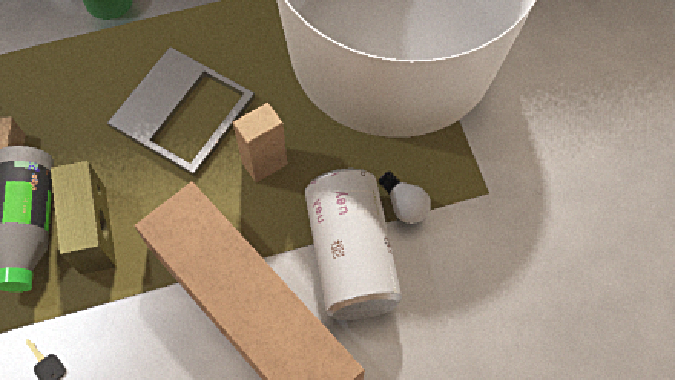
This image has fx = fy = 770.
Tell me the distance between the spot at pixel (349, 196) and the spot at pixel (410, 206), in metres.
0.07 m
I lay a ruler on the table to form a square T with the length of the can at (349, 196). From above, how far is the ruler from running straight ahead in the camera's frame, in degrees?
80°
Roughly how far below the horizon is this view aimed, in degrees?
66°
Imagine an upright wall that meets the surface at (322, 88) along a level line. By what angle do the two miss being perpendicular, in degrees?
85°
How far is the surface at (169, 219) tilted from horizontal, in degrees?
0°
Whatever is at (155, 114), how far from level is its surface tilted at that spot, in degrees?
1°
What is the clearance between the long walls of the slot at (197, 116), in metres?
0.05 m
